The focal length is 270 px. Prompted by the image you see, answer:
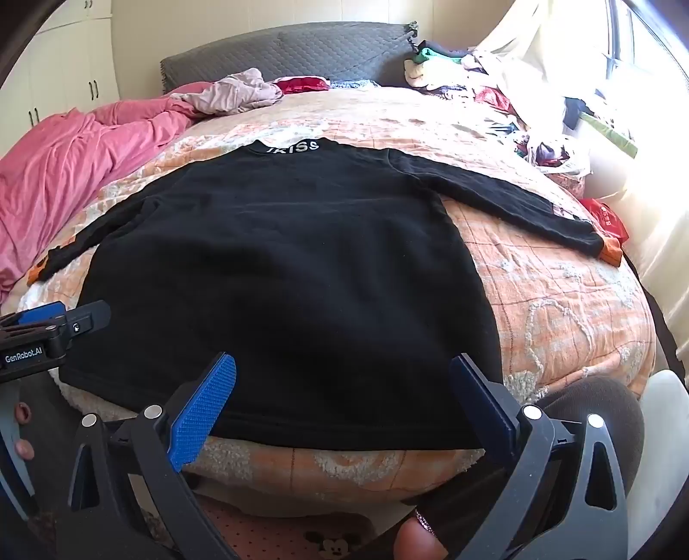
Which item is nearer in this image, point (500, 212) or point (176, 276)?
point (176, 276)

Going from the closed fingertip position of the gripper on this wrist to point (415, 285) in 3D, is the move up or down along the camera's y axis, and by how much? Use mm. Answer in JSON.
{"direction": "up", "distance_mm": 34}

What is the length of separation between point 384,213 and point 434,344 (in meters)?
0.146

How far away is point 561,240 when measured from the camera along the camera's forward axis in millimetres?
241

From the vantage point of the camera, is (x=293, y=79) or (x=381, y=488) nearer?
(x=381, y=488)

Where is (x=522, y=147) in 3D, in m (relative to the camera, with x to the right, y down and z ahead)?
(1.027, -0.769, 1.100)

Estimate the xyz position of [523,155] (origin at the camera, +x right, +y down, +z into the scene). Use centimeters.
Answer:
(101.0, -70.5, 108.8)

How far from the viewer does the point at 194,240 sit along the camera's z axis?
8.52 inches

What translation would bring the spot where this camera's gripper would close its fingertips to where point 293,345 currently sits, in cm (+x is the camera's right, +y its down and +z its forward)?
(-3.3, 0.4, 3.8)

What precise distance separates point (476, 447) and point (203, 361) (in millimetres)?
200

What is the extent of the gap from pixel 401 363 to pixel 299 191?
246 mm

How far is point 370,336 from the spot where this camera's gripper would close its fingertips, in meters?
0.044

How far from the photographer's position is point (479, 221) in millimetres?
260

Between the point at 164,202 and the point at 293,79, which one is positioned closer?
the point at 164,202

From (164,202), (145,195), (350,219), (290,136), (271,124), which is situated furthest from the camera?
(271,124)

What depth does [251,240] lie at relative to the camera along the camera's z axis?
0.700 feet

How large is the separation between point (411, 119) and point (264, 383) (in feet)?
2.656

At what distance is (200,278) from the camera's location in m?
0.198

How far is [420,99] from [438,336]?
1368 mm

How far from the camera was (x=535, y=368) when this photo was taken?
15.0cm

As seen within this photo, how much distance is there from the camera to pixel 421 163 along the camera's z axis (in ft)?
1.222

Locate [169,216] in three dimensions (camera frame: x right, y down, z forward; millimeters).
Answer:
(-223, -85, 281)

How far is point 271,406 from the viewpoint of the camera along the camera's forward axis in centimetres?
15.1

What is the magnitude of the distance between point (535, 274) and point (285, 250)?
235mm

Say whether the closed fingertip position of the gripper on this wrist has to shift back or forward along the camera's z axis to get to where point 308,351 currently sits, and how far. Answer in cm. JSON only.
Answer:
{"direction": "forward", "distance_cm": 3.5}

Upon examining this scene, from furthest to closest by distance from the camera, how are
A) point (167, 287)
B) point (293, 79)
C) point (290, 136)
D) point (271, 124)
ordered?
1. point (293, 79)
2. point (271, 124)
3. point (290, 136)
4. point (167, 287)

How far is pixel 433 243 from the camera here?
0.225m
